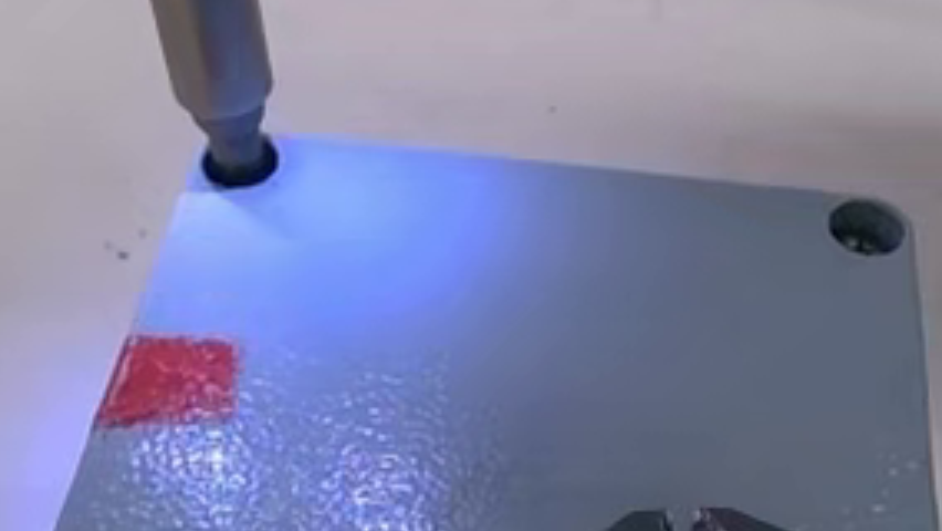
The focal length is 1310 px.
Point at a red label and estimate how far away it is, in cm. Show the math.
Pixel: (174, 376)
Opposite edges: (111, 381), (237, 381)
Apparent span = 237 - 111 = 126 px
True span ≈ 1.1 cm
Distance = focal length * true span / apparent span = 1310 * 1.1 / 126 = 11.4 cm
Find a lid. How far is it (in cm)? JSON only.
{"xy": [492, 519], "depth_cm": 10.8}
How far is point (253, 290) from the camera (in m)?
0.121
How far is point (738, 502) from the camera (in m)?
0.107
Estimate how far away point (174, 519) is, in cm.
10.6
